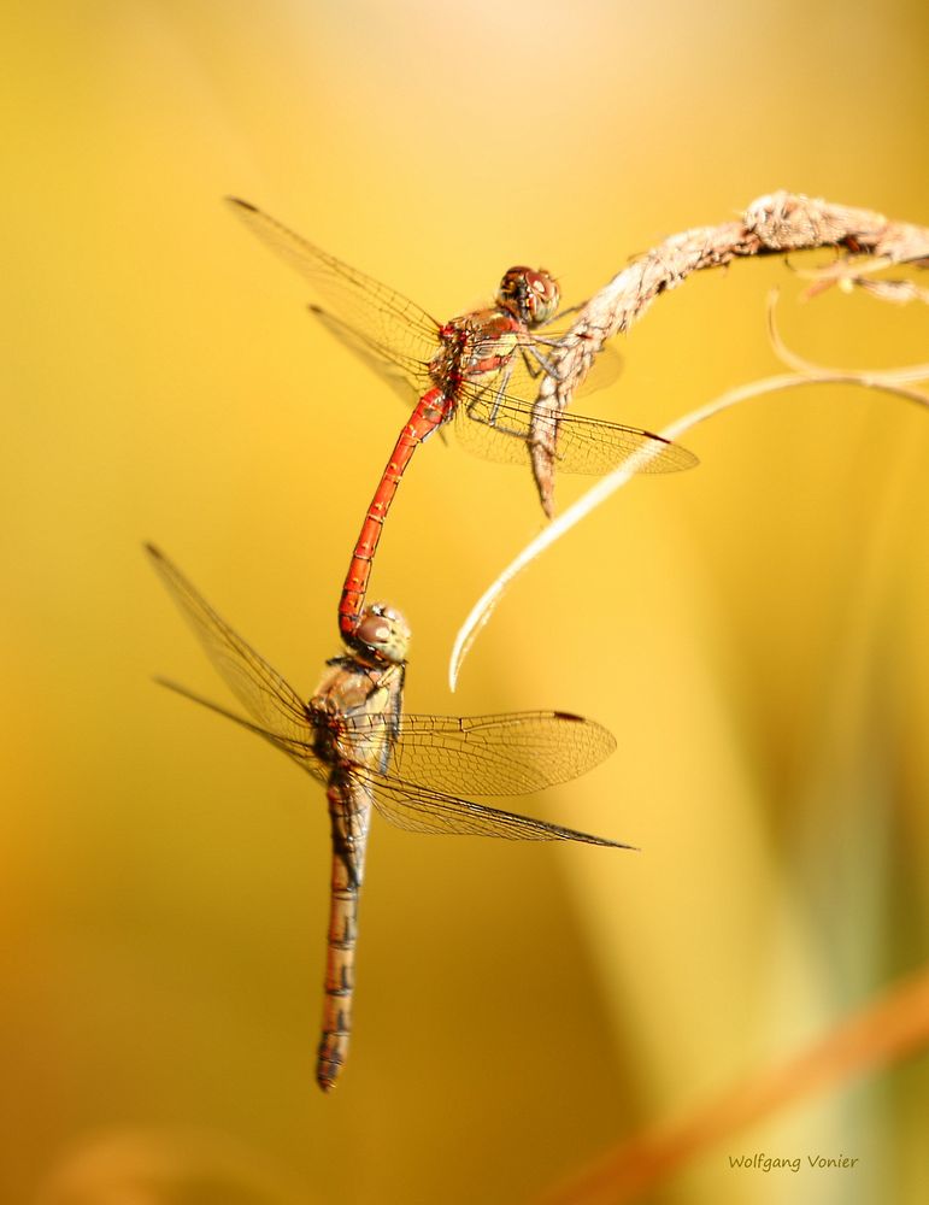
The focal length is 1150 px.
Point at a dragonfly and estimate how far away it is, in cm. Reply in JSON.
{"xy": [387, 762], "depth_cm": 9.9}
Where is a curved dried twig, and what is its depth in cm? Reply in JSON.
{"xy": [672, 434], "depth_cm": 8.0}
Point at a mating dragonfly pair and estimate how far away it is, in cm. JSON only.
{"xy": [377, 634], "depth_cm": 9.4}
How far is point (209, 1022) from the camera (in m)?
0.148
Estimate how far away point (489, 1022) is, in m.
0.143
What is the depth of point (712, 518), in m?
0.146
